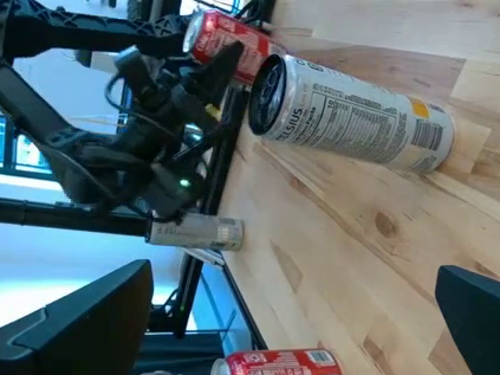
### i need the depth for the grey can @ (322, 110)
Somewhere near 0.250 meters.

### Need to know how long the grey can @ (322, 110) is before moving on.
0.162 meters, roughly.

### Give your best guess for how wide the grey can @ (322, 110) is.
About 0.053 meters across.

